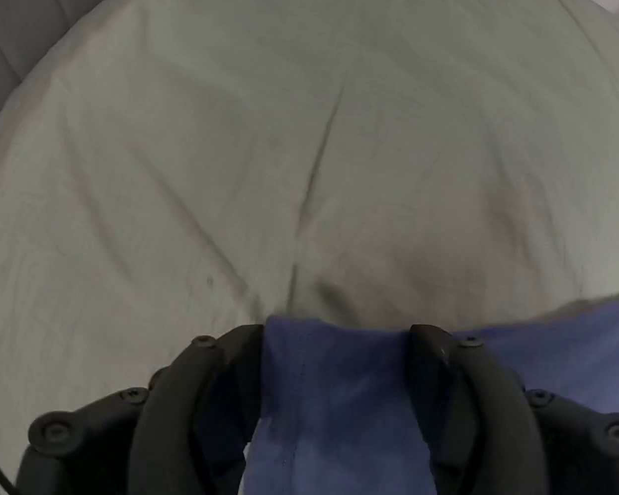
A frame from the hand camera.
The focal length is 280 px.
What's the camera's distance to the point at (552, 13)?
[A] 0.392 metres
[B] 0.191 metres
[B]
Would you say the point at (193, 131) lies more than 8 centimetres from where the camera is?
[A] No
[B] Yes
[B]
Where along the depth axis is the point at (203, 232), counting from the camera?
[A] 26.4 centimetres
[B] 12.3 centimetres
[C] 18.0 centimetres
[B]
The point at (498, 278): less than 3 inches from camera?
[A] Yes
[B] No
[B]
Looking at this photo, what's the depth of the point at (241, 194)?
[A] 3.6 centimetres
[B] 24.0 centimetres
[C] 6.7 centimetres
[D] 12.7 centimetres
[D]
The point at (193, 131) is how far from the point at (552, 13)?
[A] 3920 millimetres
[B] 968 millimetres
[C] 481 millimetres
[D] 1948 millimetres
[C]
